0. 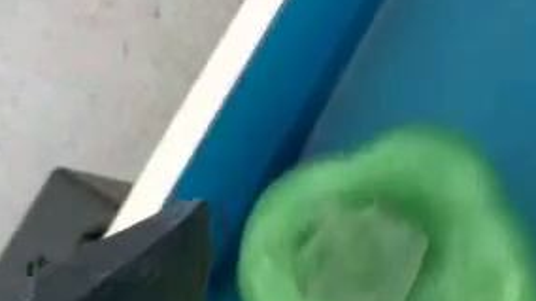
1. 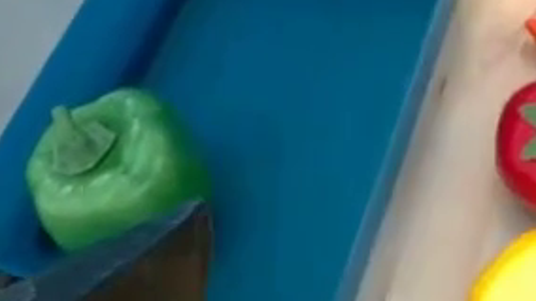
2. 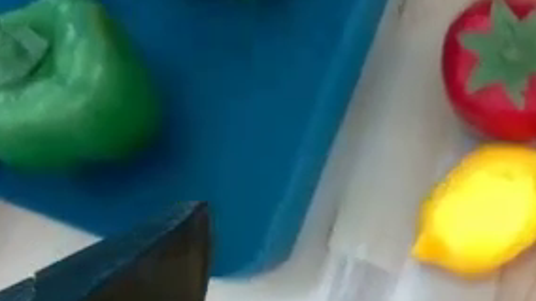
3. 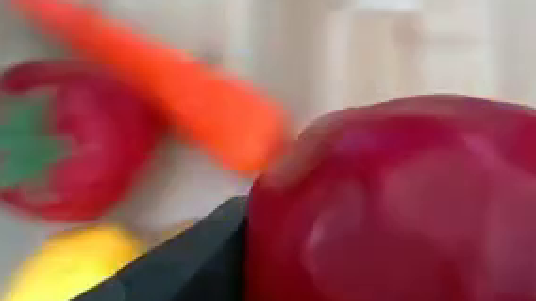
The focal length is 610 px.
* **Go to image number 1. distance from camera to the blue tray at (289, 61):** 15 inches
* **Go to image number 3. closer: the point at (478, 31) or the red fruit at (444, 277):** the red fruit at (444, 277)
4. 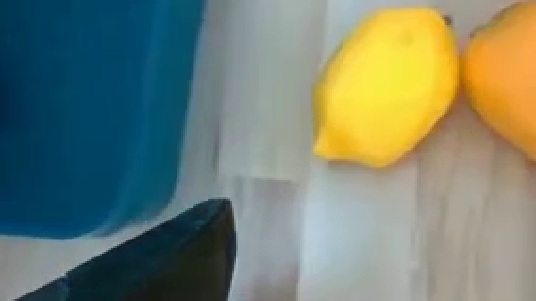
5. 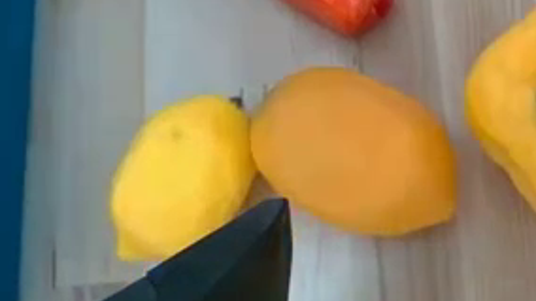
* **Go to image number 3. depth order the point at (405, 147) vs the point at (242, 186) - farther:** the point at (242, 186)
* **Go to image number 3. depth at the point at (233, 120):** 11 inches
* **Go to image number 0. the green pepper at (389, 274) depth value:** 5 inches
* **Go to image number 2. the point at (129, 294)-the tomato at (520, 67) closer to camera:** the point at (129, 294)
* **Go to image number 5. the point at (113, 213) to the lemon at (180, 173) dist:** 1 inch
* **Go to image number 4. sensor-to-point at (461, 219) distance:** 9 inches
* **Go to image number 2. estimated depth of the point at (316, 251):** 12 inches
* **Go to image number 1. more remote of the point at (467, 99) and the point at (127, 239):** the point at (467, 99)
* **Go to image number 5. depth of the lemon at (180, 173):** 9 inches
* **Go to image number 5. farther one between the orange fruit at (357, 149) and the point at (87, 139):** the point at (87, 139)
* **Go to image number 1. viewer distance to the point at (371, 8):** 15 inches
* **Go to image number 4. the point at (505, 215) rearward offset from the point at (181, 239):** 6 inches
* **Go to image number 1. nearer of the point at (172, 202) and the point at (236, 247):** the point at (172, 202)
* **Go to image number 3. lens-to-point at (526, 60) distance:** 11 inches
